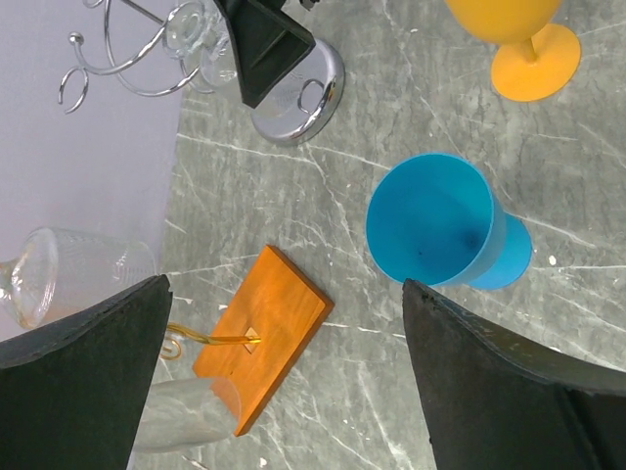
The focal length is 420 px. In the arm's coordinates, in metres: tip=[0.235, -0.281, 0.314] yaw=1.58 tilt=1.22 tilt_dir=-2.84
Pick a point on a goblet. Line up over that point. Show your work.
Goblet: at (536, 59)
Going straight down, the gripper lands at: (497, 318)
Offset right in the image ~ 0.058 m
Offset up in the image ~ 0.234 m
Image right, in the arm's axes = (cos(yaw), sin(yaw)) = (cos(1.58), sin(1.58)) = (-0.009, 1.000)
Image up, in the arm's axes = (-sin(yaw), cos(yaw)) = (-1.000, -0.009)
Move = offset right * image right + offset up * image up = 0.058 * (-0.009, 1.000) + 0.234 * (-1.000, -0.009) = (-0.235, 0.056) m
Target = tip + move = (0.235, -0.281) + (-0.235, 0.056) = (0.000, -0.225) m
Length of the move = sqrt((-0.235)**2 + 0.056**2) = 0.242 m
Lined up before the move (within 0.02 m)? 0.242 >= 0.02, so no
